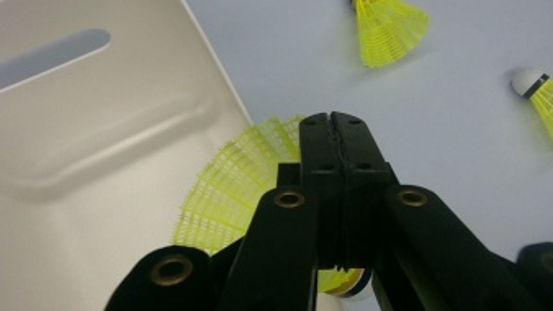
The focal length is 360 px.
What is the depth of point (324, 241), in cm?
9.1
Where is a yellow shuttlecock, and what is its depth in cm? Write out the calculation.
Location: (391, 22)
Endpoints: (358, 23), (422, 12)
Span in pixels = sqrt((422 - 358)**2 + (23 - 12)**2) = 65 px
Actual span ~ 5.8 cm
Depth = focal length * actual span / span in pixels = 360 * 5.8 / 65 = 32.1 cm
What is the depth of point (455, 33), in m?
0.35
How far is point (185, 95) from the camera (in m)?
0.30
